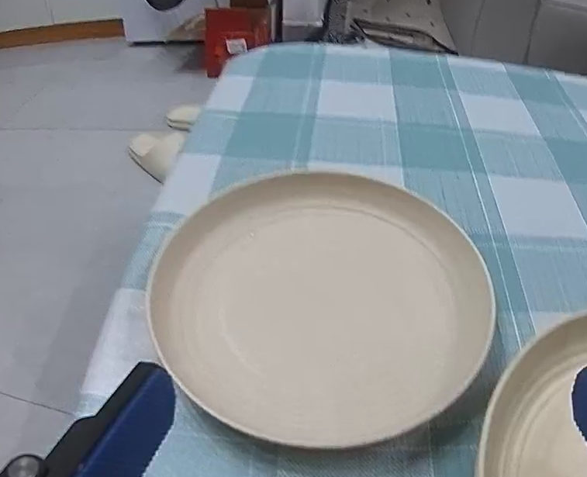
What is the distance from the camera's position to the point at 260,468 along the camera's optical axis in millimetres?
215

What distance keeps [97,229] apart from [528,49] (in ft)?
4.488

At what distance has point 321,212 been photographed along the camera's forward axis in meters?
0.331

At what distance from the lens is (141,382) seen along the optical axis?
9.9cm

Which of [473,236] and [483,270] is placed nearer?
[483,270]

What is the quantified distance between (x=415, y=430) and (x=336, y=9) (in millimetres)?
1983

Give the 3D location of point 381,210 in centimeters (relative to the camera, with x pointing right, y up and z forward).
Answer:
(6.1, 1.9, 32.6)

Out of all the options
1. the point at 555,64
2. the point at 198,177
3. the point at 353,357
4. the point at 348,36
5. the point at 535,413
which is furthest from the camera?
the point at 348,36

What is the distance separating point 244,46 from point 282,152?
1.131 metres

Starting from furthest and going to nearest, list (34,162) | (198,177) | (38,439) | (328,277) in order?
(34,162)
(38,439)
(198,177)
(328,277)

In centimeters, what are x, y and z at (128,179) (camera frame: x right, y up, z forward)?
(-41.5, 14.2, 113.2)

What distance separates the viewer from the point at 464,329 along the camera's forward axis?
255mm

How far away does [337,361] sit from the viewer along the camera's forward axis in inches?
10.17

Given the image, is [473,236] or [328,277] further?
[473,236]

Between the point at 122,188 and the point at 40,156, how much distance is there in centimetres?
34.9

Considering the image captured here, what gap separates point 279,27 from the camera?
5.420 feet

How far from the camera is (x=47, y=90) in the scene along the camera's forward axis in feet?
4.952

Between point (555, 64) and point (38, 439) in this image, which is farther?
point (555, 64)

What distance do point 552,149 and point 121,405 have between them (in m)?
0.445

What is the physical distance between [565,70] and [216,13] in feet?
3.783

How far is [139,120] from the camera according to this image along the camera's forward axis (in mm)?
1321

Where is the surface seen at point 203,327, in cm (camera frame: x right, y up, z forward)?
(-5.3, -5.1, 27.0)

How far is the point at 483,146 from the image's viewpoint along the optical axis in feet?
1.340
